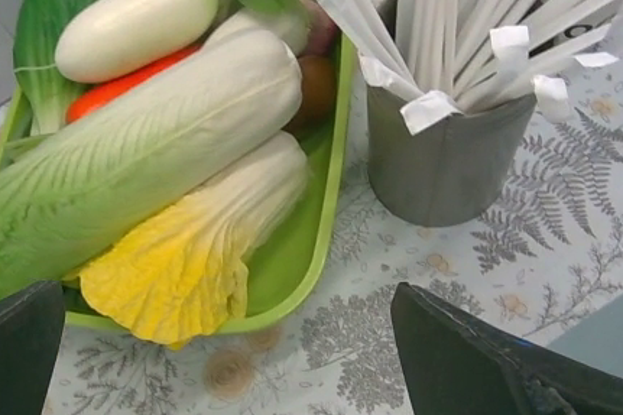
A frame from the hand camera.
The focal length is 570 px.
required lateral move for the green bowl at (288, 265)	right
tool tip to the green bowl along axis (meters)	0.183
